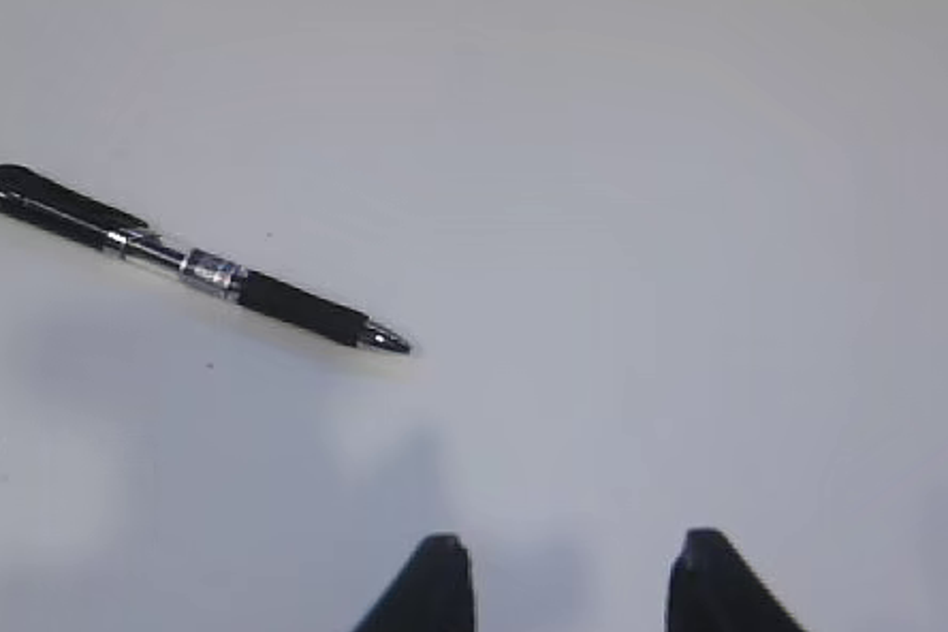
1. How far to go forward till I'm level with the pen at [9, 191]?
211 millimetres
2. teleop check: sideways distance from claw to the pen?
left by 162 millimetres
